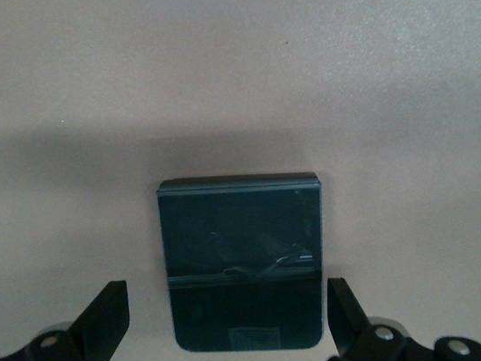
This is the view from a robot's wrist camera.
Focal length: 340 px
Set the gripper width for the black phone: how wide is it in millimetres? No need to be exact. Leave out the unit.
68

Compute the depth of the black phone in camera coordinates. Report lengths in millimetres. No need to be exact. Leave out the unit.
145

